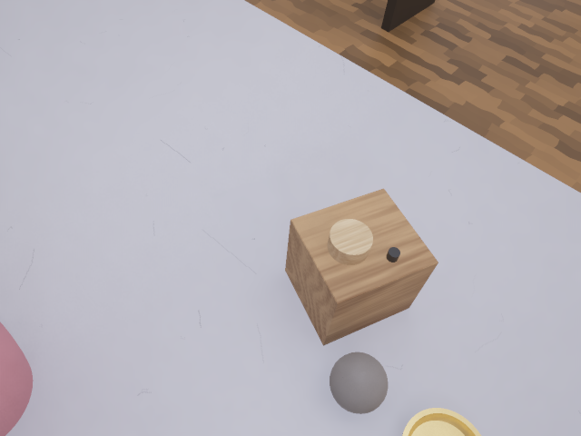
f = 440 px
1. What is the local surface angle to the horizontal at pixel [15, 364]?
about 85°
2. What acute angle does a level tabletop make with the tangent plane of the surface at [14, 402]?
about 82°
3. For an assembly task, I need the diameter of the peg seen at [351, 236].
about 1.1 in
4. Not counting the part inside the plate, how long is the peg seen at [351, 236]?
about 0.5 in
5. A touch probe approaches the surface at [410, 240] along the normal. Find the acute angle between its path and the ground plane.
about 90°
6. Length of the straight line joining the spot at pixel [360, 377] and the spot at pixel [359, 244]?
about 3.1 in
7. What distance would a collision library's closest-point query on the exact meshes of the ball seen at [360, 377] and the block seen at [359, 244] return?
about 0.7 in
